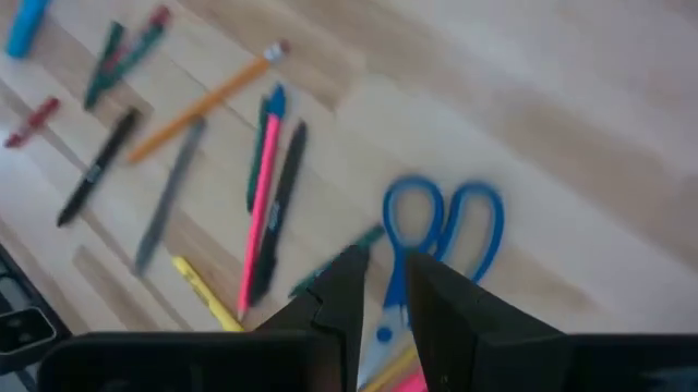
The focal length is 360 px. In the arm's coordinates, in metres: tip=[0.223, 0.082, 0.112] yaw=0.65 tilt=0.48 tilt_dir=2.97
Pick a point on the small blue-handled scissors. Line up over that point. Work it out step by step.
Small blue-handled scissors: at (442, 234)
Where the gripper would land: (431, 224)
Gap right in the picture: about 0.006 m
Gap up in the picture: about -0.007 m
Picture right, in the arm's axes = (cos(yaw), sin(yaw)) = (cos(0.65), sin(0.65)) = (0.796, 0.605)
Picture up, in the arm's axes = (-sin(yaw), cos(yaw)) = (-0.605, 0.796)
Move = gap right * picture right + gap up * picture up = 0.006 * (0.796, 0.605) + (-0.007) * (-0.605, 0.796) = (0.009, -0.002) m
New position = tip + move = (0.223, 0.082) + (0.009, -0.002) = (0.232, 0.080) m
Length of the move = sqrt(0.009^2 + (-0.002)^2) = 0.009 m
Lined up to begin with (within 0.02 m)? 0.009 < 0.02, so yes
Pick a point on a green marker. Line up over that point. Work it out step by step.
Green marker: at (372, 235)
Where the gripper would land: (431, 224)
Gap right in the picture: about -0.040 m
Gap up in the picture: about -0.010 m
Picture right, in the arm's axes = (cos(yaw), sin(yaw)) = (cos(0.65), sin(0.65)) = (0.796, 0.605)
Picture up, in the arm's axes = (-sin(yaw), cos(yaw)) = (-0.605, 0.796)
Move = gap right * picture right + gap up * picture up = -0.040 * (0.796, 0.605) + (-0.010) * (-0.605, 0.796) = (-0.026, -0.032) m
New position = tip + move = (0.223, 0.082) + (-0.026, -0.032) = (0.197, 0.050) m
Length of the move = sqrt((-0.026)^2 + (-0.032)^2) = 0.041 m
Lined up to begin with (within 0.02 m)? 0.041 >= 0.02, so no
